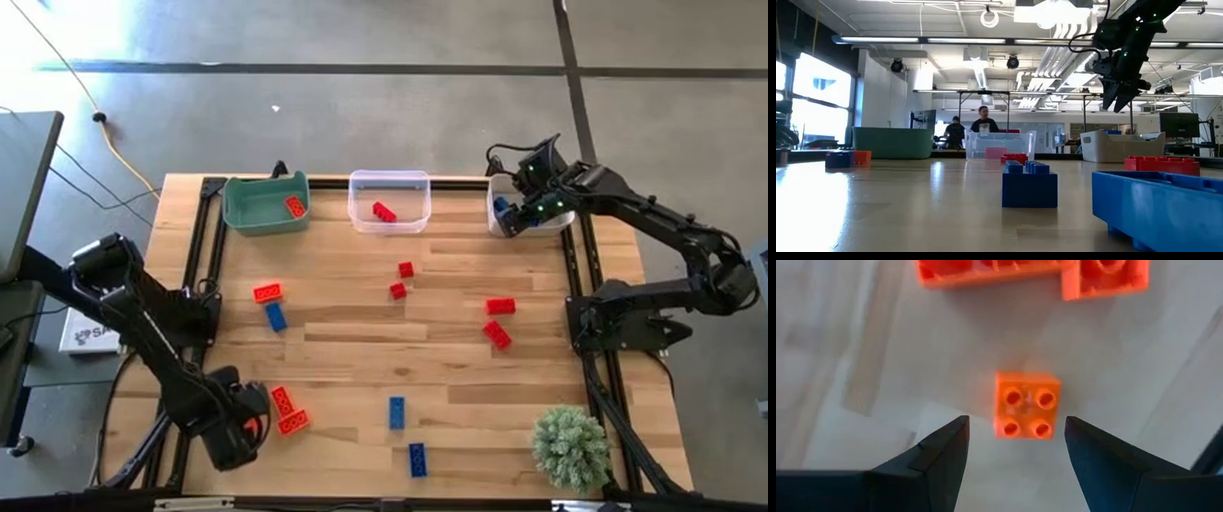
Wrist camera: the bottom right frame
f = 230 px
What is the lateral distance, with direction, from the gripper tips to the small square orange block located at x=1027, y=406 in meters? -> right by 0.004
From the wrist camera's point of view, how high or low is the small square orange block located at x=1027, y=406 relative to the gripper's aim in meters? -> up by 0.005
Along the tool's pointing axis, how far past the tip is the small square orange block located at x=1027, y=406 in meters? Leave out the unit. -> 0.014
